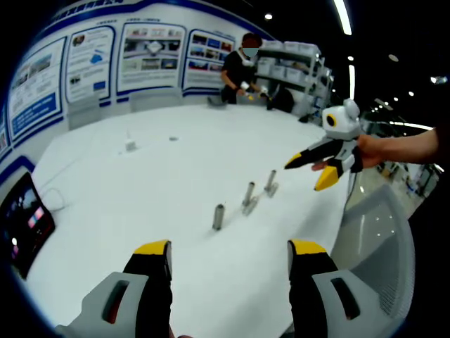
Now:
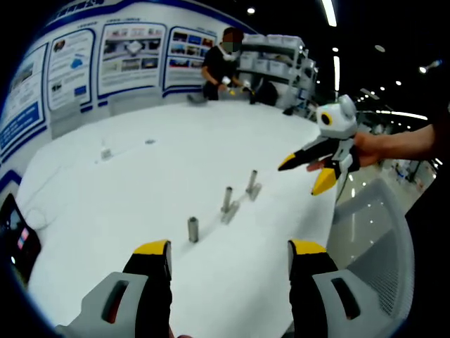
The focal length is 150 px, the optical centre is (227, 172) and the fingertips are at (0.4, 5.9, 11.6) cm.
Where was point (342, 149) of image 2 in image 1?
[345, 149]
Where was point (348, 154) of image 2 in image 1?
[350, 154]
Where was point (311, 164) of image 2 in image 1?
[316, 164]
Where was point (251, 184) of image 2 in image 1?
[269, 183]
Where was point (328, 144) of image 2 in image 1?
[332, 145]
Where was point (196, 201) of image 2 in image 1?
[214, 196]
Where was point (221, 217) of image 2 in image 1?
[242, 209]
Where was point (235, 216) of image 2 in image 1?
[254, 210]
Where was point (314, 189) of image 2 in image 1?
[317, 186]
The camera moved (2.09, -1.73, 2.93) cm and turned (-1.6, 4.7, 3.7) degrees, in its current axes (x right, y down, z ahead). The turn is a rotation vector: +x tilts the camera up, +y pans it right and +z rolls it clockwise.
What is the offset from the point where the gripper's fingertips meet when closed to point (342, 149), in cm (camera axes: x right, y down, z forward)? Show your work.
Match in image 1: (345, 149)
Lens distortion: too large to triangulate
Depth ~ 19.7 cm
Right of the camera ~ 19.7 cm
Down from the camera ~ -3.9 cm
Offset = (right, down, depth) - fingertips = (19.7, -3.9, 19.7) - (0.4, 5.9, 11.6) = (19.3, -9.8, 8.1) cm
Would the fingertips close on that exact spot? no
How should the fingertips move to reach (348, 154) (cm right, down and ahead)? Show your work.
Match in image 1: (350, 154)
Lens distortion: too large to triangulate
Depth ~ 18.1 cm
Right of the camera ~ 19.5 cm
Down from the camera ~ -2.9 cm
Offset = (right, down, depth) - fingertips = (19.5, -2.9, 18.1) - (0.4, 5.9, 11.6) = (19.1, -8.8, 6.5) cm
Would the fingertips close on that exact spot? no
